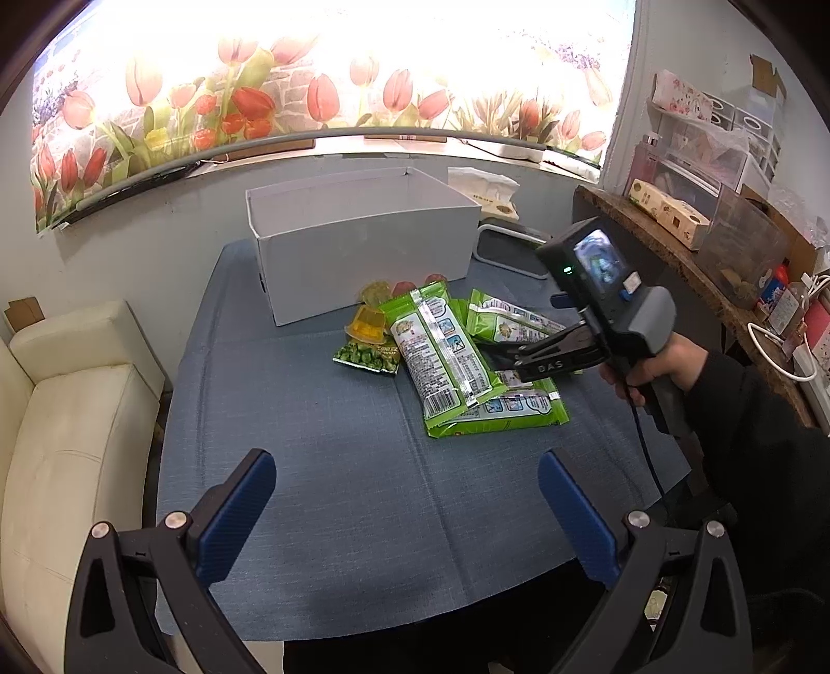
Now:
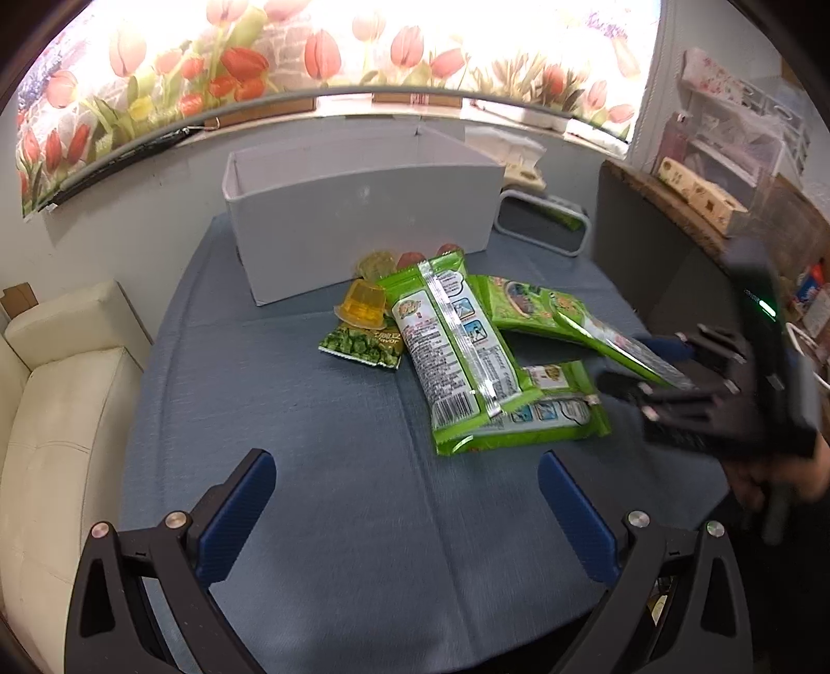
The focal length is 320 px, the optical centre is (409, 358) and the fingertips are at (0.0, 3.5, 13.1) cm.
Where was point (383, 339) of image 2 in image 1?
[384, 351]
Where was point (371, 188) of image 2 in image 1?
[369, 230]
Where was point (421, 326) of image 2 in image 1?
[414, 341]
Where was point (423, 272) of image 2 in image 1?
[414, 298]
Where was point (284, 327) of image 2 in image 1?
[301, 343]
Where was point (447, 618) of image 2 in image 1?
[443, 566]
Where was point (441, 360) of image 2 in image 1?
[430, 366]
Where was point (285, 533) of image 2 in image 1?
[312, 502]
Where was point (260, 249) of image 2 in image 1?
[282, 279]
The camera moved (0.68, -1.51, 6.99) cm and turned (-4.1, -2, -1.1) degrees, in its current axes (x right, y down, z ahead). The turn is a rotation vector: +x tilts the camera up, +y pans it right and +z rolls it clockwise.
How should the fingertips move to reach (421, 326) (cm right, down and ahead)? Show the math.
In image 1: (414, 341)
Lens distortion: small
Without the rotation = (414, 341) rotated by (4.1, 2, 1.1) degrees = (426, 318)
Shift in y = 318 − 326 = -8 px, too small to triangulate
Estimated depth ≈ 24.2 cm
Right of the camera = (x − centre x) × depth / focal length = (421 − 409) × 24.2 / 320 = 0.9 cm
Down from the camera = (y − centre y) × depth / focal length = (326 − 358) × 24.2 / 320 = -2.4 cm
Offset = (right, down, depth) − fingertips = (0.9, -2.4, 24.2) − (0.0, 3.5, 13.1) = (0.9, -5.9, 11.1) cm
Between the fingers? no
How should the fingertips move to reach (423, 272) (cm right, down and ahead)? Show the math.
In image 1: (414, 298)
Lens distortion: small
Without the rotation = (414, 298) rotated by (4.1, 2, 1.1) degrees = (427, 274)
Shift in x = 427 − 423 = 4 px, too small to triangulate
Estimated depth ≈ 26.8 cm
Right of the camera ≈ 1.1 cm
Down from the camera ≈ -7.4 cm
Offset = (right, down, depth) − fingertips = (1.1, -7.4, 26.8) − (0.0, 3.5, 13.1) = (1.1, -10.9, 13.7) cm
Between the fingers? no
